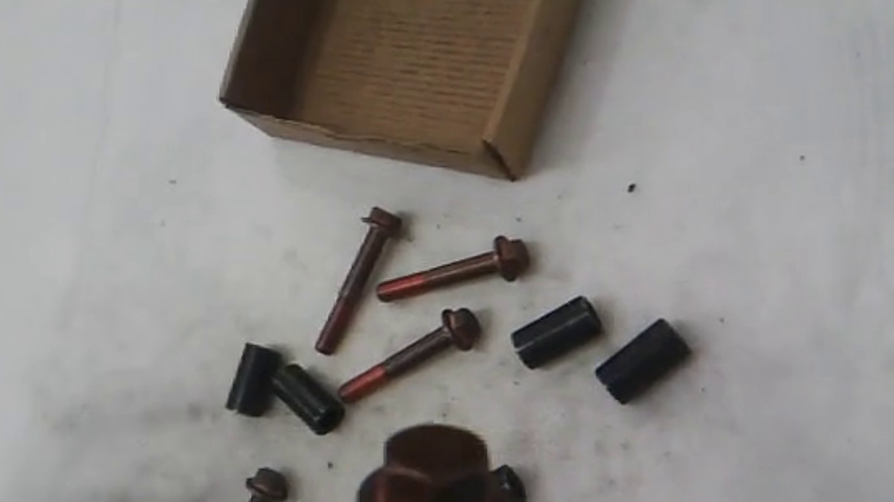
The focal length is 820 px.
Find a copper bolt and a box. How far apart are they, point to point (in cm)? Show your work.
Copper bolt: at (384, 223), depth ≈ 37.5 cm
Box: at (424, 72), depth ≈ 39.6 cm
Offset in the image plane ≈ 7.7 cm
Depth offset = 39.6 - 37.5 = 2.1 cm
Straight-line distance = √(offset in the image plane² + depth offset²) = √(7.7² + 2.1²) = 8.0 cm
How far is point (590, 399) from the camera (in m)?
0.332
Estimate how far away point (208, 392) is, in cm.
41.9
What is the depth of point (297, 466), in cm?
38.7
